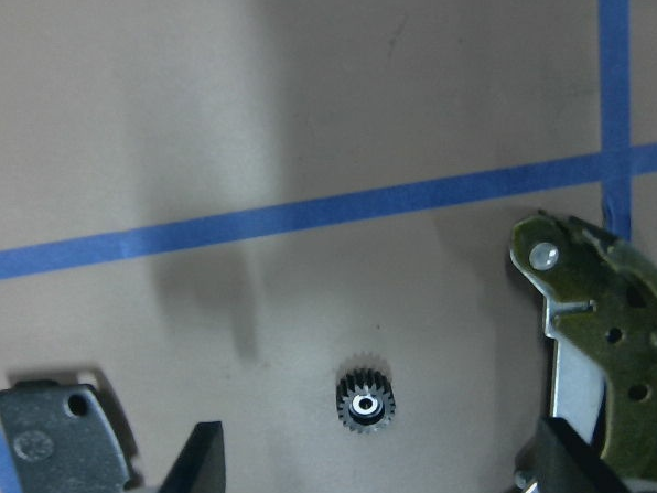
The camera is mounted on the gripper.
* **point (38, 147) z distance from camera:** 16.7 centimetres
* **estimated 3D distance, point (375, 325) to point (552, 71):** 10.5 centimetres
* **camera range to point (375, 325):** 18.9 centimetres
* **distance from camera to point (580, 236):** 15.9 centimetres
